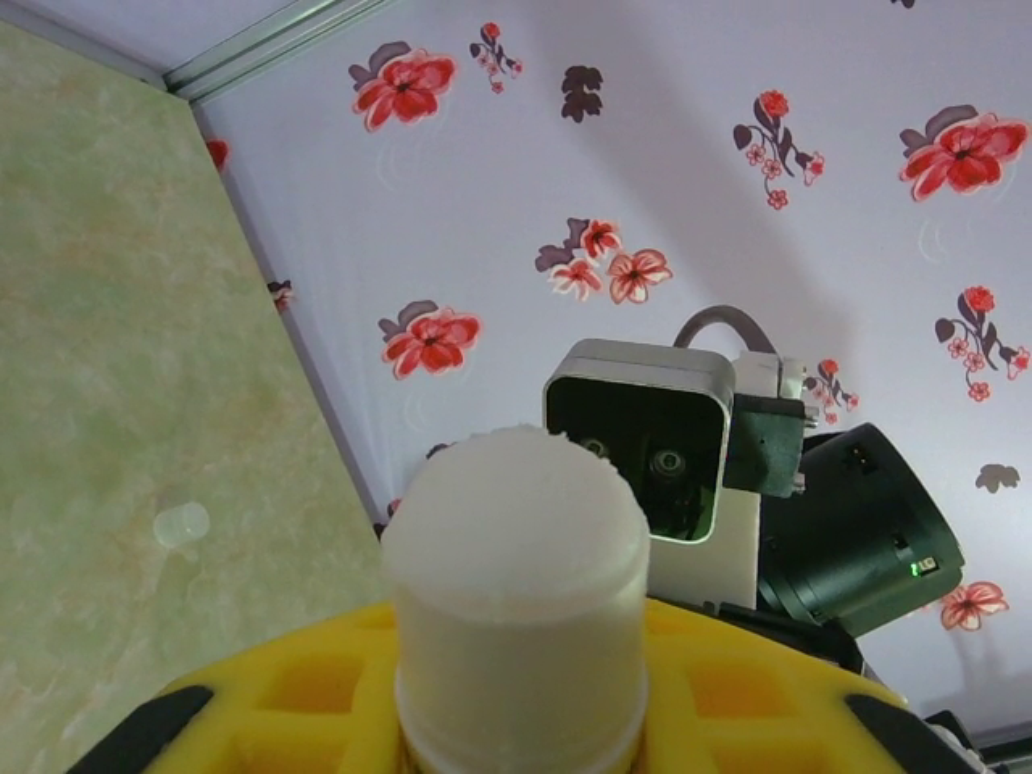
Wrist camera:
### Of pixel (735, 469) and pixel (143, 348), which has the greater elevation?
pixel (735, 469)

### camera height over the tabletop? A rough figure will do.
approximately 13 inches

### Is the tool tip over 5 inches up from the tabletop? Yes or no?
yes

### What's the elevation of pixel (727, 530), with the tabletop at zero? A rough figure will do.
approximately 14 inches

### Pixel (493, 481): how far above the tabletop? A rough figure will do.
approximately 13 inches

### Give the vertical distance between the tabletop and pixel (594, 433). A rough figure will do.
approximately 13 inches

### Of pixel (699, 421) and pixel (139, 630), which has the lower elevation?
pixel (139, 630)

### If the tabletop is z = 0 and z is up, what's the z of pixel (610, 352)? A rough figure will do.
approximately 13 inches

